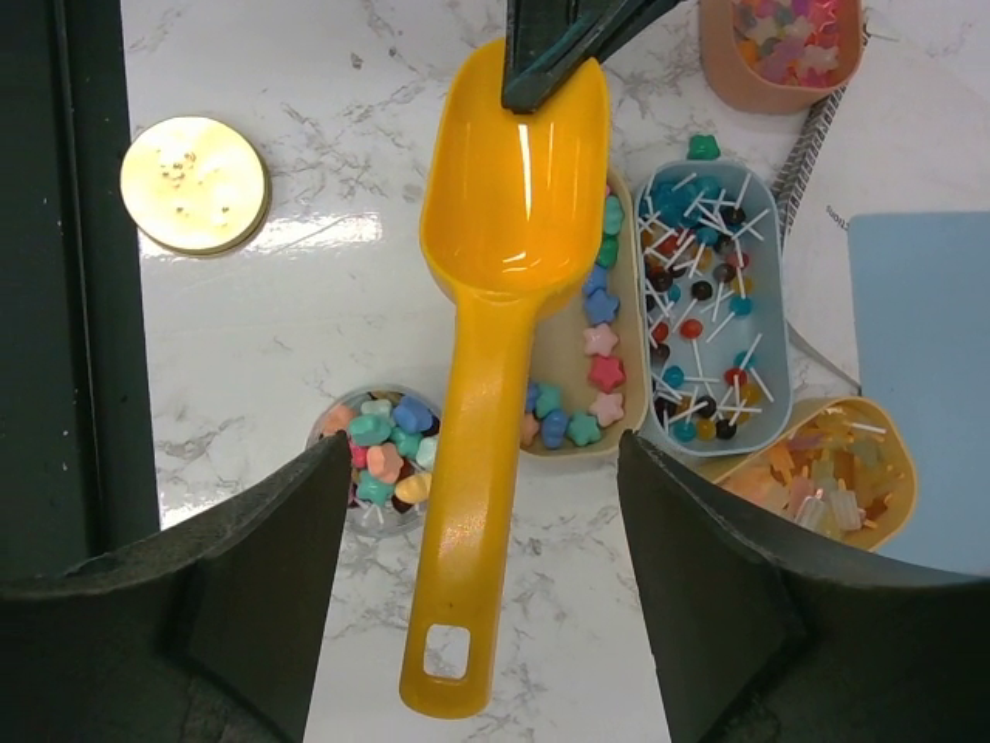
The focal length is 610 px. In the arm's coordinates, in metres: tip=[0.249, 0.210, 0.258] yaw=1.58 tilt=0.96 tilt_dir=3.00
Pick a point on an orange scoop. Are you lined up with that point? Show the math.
Orange scoop: at (518, 202)
Going straight down, the gripper lands at: (473, 454)
Error right in the picture ≈ 0.027 m
Error up in the picture ≈ 0.091 m
Picture right, in the arm's axes = (cos(yaw), sin(yaw)) = (cos(1.58), sin(1.58)) = (-0.009, 1.000)
Picture up, in the arm's axes = (-sin(yaw), cos(yaw)) = (-1.000, -0.009)
Move = error right × picture right + error up × picture up = 0.027 × (-0.009, 1.000) + 0.091 × (-1.000, -0.009) = (-0.091, 0.026) m
New position = tip + move = (0.249, 0.210) + (-0.091, 0.026) = (0.158, 0.236) m
Length of the move = √((-0.091)² + 0.026²) = 0.095 m
Lined up (within 0.02 m)? 0.095 ≥ 0.02, so no
